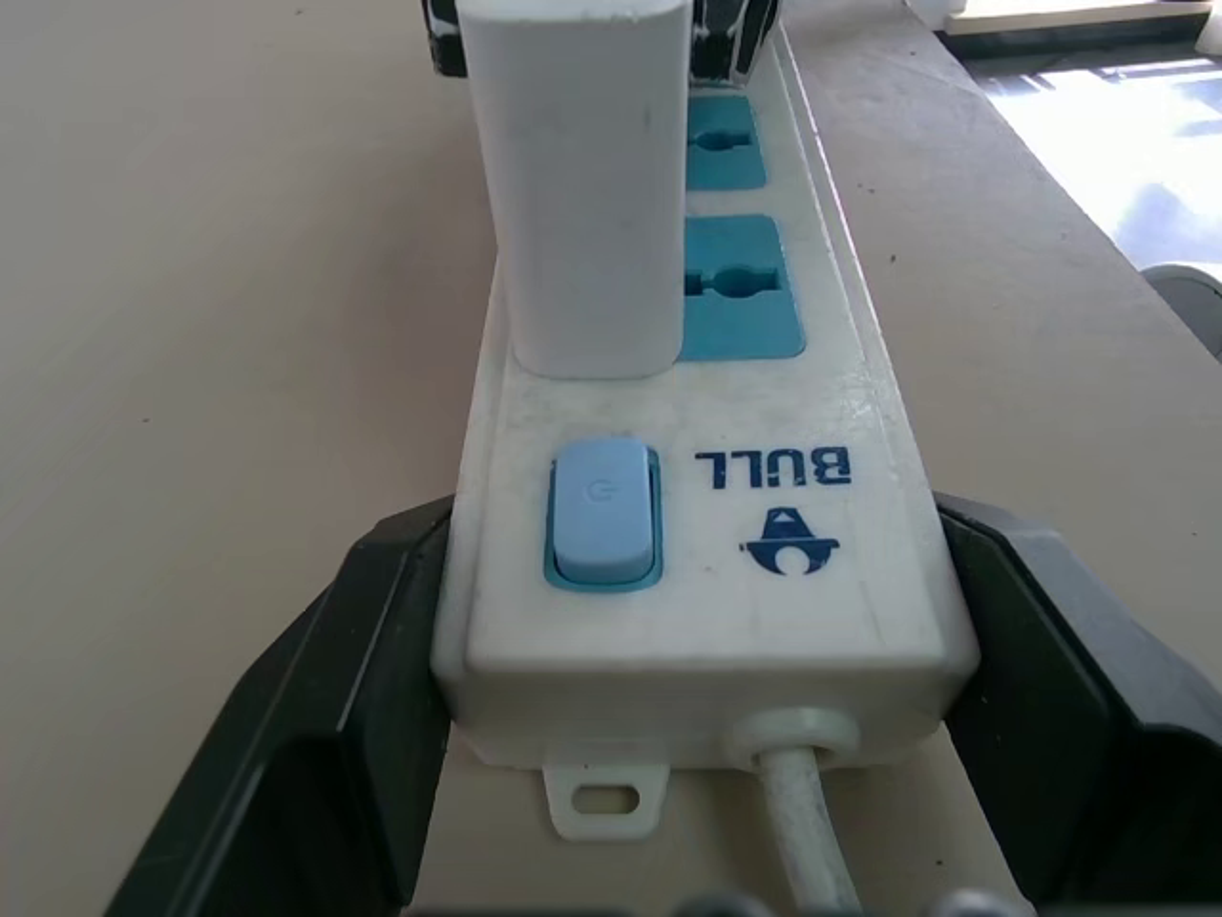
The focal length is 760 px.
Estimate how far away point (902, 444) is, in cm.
9.4
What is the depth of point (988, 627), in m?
0.076
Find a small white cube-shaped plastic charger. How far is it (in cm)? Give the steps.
Location: (575, 193)
Edge pixels: (487, 190), (684, 190)
Size in pixels = 684 - 487 = 197 px
Real size ≈ 2.3 cm
Depth = focal length · real size / size in pixels = 760 · 2.3 / 197 = 8.9 cm
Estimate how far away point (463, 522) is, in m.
0.089
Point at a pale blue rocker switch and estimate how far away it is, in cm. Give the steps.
Location: (602, 509)
Edge pixels: (552, 511), (652, 511)
Size in pixels = 652 - 552 = 100 px
Real size ≈ 1.1 cm
Depth = focal length · real size / size in pixels = 760 · 1.1 / 100 = 8.4 cm
